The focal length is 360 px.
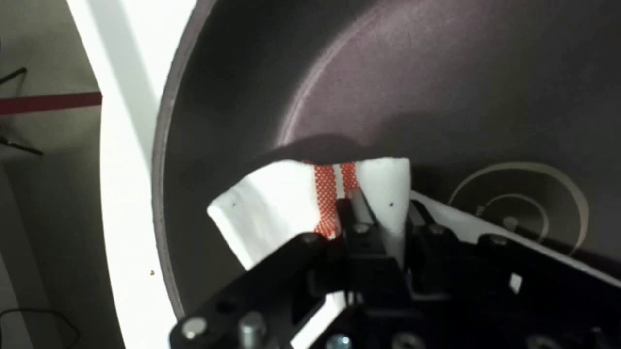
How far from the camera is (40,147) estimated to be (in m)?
1.32

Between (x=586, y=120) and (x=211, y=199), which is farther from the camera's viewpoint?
(x=211, y=199)

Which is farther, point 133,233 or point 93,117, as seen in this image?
point 93,117

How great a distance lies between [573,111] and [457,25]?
6.3cm

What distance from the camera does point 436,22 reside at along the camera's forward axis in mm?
158

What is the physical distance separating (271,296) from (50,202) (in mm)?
1641

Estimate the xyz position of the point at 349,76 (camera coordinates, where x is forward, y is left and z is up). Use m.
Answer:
(0.174, -0.019, 0.049)

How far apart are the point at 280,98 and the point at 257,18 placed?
0.04m

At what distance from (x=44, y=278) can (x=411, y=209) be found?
1.85 metres

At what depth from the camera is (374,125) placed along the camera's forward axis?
0.18 m

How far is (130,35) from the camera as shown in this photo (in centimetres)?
21.2

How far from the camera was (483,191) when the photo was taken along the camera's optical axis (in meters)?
0.17

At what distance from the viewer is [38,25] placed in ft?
3.88

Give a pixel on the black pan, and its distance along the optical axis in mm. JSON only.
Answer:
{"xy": [223, 96], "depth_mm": 170}

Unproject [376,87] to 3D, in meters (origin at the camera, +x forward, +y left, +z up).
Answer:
(0.173, -0.031, 0.043)

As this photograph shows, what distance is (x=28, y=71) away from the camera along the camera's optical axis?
1244 mm

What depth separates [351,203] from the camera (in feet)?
0.52
